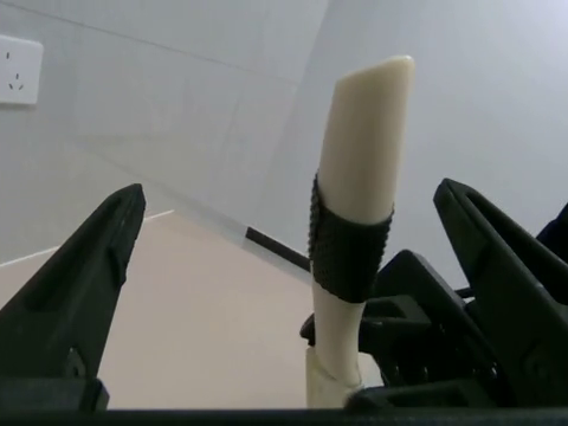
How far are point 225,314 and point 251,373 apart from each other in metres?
0.142

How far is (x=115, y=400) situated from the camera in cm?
47.7

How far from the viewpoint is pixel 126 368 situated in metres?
0.528

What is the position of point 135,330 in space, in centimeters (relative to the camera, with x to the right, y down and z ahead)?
(-23.7, 18.8, 60.1)

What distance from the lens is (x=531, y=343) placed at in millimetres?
88

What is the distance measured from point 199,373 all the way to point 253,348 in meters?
0.128

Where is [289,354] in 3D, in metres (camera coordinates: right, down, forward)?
(0.009, 0.263, 0.713)

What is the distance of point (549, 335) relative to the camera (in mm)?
83

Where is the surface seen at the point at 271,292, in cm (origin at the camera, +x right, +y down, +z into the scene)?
(-3.0, 18.1, 86.8)

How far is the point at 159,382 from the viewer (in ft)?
1.747

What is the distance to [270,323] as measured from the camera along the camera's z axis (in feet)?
2.523

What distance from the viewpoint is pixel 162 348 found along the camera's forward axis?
1.946 feet

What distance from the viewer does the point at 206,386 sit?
0.562m

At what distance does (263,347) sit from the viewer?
69.7 cm
